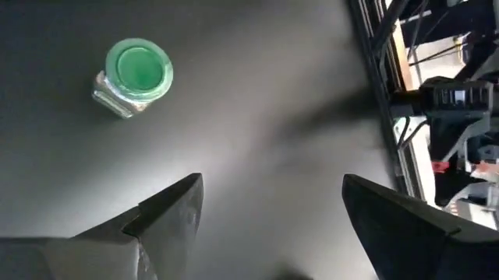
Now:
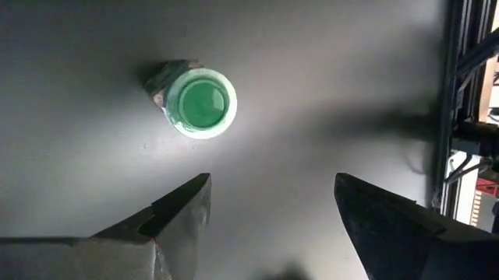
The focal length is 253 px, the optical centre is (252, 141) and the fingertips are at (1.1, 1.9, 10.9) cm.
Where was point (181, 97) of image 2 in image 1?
[118, 64]
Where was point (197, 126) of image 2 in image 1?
[138, 88]
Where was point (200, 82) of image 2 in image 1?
[134, 49]
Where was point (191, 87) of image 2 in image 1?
[127, 54]
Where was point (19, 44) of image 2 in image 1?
out of view
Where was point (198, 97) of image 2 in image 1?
[134, 63]
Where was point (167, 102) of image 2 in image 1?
[106, 70]
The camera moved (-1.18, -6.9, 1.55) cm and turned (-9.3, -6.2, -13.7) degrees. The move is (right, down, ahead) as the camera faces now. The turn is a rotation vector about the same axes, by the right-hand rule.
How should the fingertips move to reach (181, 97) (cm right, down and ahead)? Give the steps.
In image 1: (118, 64)
Lens distortion: small
Corrected for the turn = (118, 64) rotated by (9.3, 6.2, 13.7) degrees = (170, -6)
Parallax in y = -6 − 97 = -103 px
Pixels from centre = -6 − 141 = -147 px
Depth = (focal length × move down − pixels from centre × move ahead) / parallax = (253 × (-6.9) − (-147) × 1.55) / (-103) = (-1745.7 − (-227.85)) / (-103) = -1517.85 / (-103) = 14.7 cm
Right of the camera = (x − centre x) × depth / focal length = (181 − 252) × 14.7 / 253 = -4.1 cm
Down from the camera = (y − centre y) × depth / focal length = (97 − 141) × 14.7 / 253 = -2.6 cm
Offset = (right, down, depth) − fingertips = (-4.1, -2.6, 14.7) − (1.1, 1.9, 10.9) = (-5.2, -4.5, 3.8) cm
Would the fingertips close on that exact spot? no
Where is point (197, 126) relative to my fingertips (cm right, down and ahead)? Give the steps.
In image 1: (138, 88)
Lens distortion: small
Corrected for the turn = (138, 88) rotated by (9.3, 6.2, 13.7) degrees = (185, 23)
Parallax in y = 23 − 126 = -103 px
Pixels from centre = 23 − 141 = -118 px
Depth = (focal length × move down − pixels from centre × move ahead) / parallax = (253 × (-6.9) − (-118) × 1.55) / (-103) = (-1745.7 − (-182.9)) / (-103) = -1562.8 / (-103) = 15.2 cm
Right of the camera = (x − centre x) × depth / focal length = (197 − 252) × 15.2 / 253 = -3.3 cm
Down from the camera = (y − centre y) × depth / focal length = (126 − 141) × 15.2 / 253 = -0.9 cm
Offset = (right, down, depth) − fingertips = (-3.3, -0.9, 15.2) − (1.1, 1.9, 10.9) = (-4.4, -2.8, 4.3) cm
Would the fingertips close on that exact spot? no
